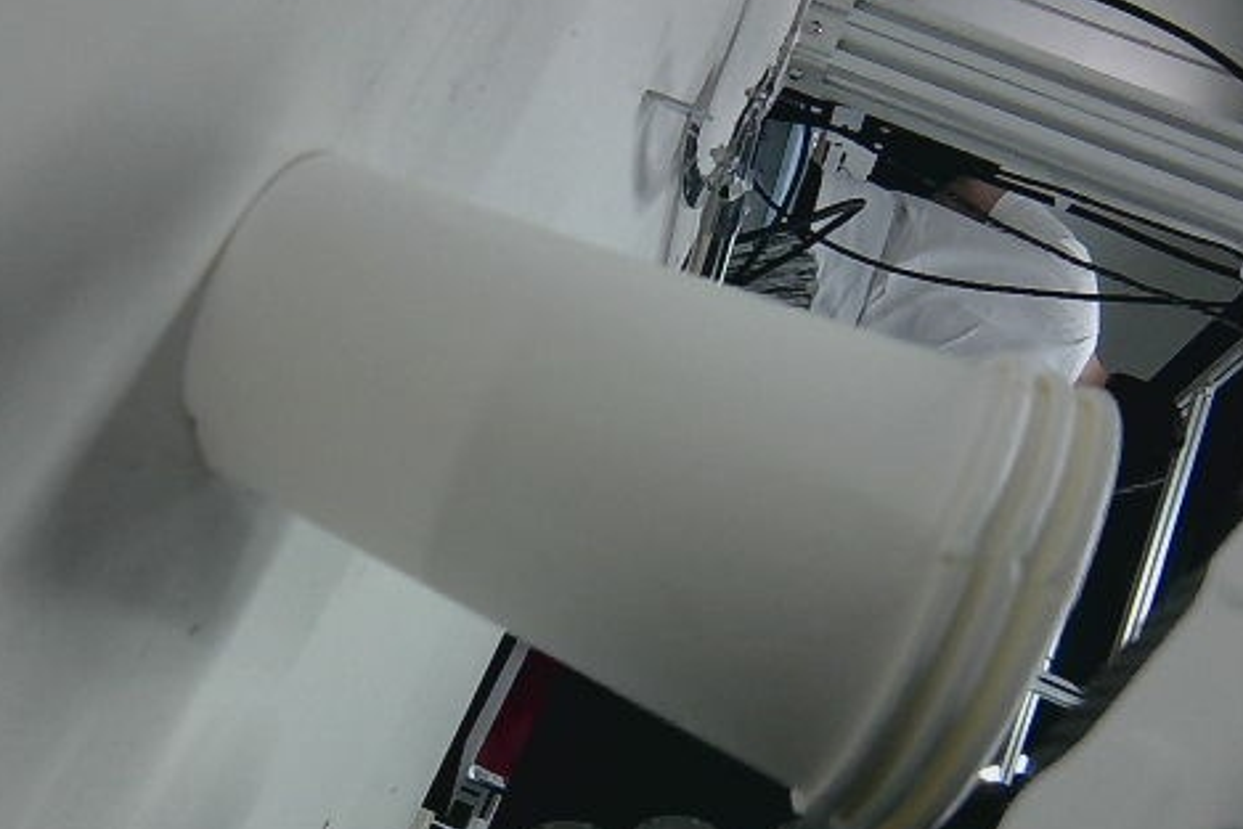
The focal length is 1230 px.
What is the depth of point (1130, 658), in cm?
9.6
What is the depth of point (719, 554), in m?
0.154
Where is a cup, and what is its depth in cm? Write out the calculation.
Location: (600, 504)
Edge pixels: (203, 305), (1049, 643)
Apparent size = √((1049 − 203)² + (643 − 305)²) = 911 px
Physical size ≈ 12.3 cm
Depth = focal length × physical size ÷ apparent size = 1230 × 12.3 ÷ 911 = 16.6 cm
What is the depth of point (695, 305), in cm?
16.7
